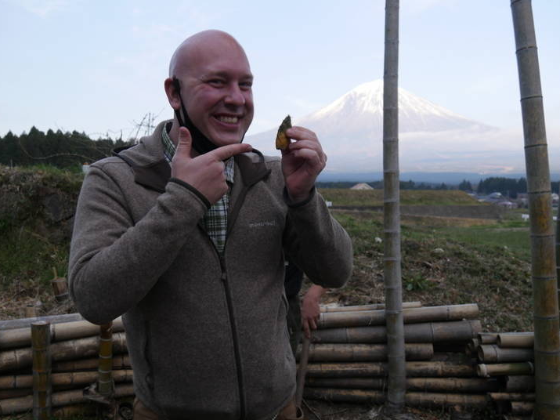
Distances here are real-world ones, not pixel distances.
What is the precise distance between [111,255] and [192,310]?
0.40m

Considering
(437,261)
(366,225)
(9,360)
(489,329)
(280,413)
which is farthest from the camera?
(366,225)

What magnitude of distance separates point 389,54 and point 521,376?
9.66 ft

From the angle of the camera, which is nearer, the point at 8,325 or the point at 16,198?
the point at 8,325

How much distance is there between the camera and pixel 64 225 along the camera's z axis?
770 cm

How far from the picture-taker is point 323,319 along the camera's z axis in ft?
14.5

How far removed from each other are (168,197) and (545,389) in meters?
3.75

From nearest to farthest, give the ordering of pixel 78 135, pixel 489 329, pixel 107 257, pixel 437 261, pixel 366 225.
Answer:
pixel 107 257
pixel 489 329
pixel 437 261
pixel 78 135
pixel 366 225

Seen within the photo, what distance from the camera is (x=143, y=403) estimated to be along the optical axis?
1.88m

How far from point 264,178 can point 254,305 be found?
50 cm

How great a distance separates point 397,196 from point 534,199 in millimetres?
1028

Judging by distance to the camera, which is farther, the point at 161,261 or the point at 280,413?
the point at 280,413

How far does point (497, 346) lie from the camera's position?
4.16m

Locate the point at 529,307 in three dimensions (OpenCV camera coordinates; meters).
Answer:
(3.18, 1.24, 6.06)

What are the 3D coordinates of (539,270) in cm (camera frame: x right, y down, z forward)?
(198, 46, 363)

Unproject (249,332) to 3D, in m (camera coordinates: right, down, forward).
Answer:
(-0.11, 0.45, 1.73)

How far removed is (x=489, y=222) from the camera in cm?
4010

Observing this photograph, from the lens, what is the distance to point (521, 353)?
13.3ft

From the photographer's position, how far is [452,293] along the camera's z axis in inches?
240

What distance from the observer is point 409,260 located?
7.14 meters

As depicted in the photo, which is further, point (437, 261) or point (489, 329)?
point (437, 261)

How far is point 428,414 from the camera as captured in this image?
168 inches

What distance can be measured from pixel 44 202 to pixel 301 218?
723cm
